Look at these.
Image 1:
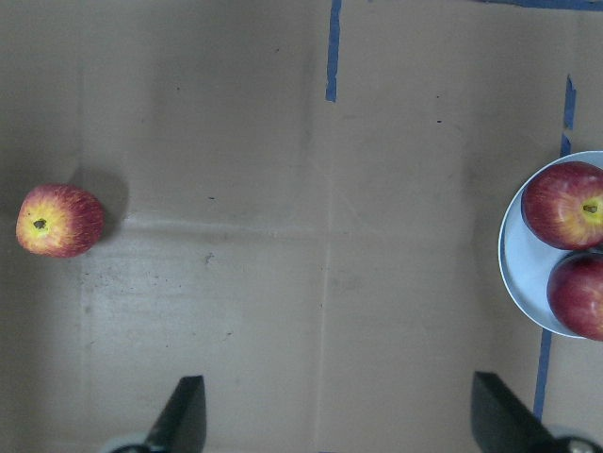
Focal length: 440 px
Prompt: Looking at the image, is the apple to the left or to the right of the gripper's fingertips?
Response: left

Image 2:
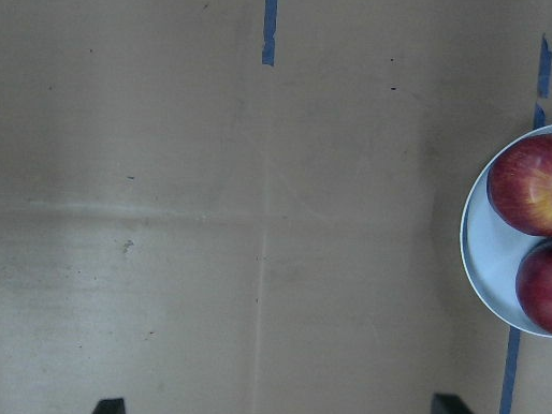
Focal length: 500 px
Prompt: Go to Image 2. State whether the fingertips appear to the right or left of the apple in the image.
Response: left

